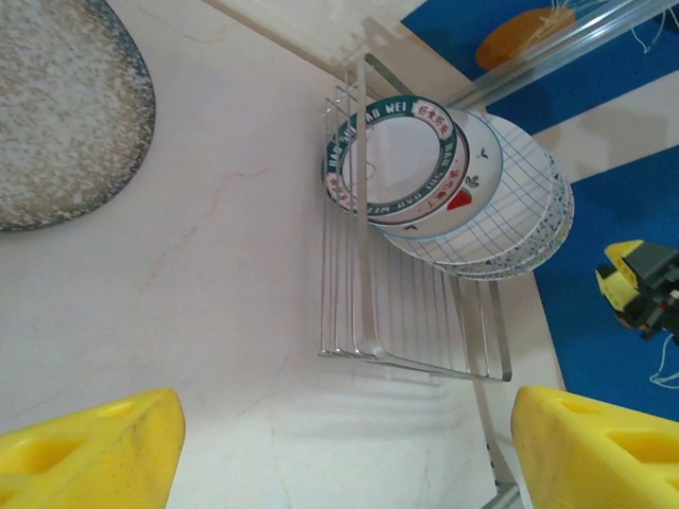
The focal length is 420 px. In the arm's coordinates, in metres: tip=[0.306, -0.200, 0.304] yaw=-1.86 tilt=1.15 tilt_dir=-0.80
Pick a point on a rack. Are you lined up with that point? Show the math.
Rack: at (365, 278)
Spot straight below the gripper: (20, 449)
Offset right in the image: about 0.236 m
Offset up in the image: about 0.166 m
Image right, in the arm's axes = (cos(yaw), sin(yaw)) = (cos(-1.86), sin(-1.86)) = (-0.285, -0.958)
Image up, in the arm's axes = (-sin(yaw), cos(yaw)) = (0.958, -0.285)
Move = offset right * image right + offset up * image up = 0.236 * (-0.285, -0.958) + 0.166 * (0.958, -0.285) = (0.092, -0.273) m
Target = tip + move = (0.306, -0.200) + (0.092, -0.273) = (0.398, -0.473) m
Distance to move = sqrt(0.092^2 + (-0.273)^2) = 0.288 m
Lined up (within 0.02 m)? 0.288 >= 0.02, so no
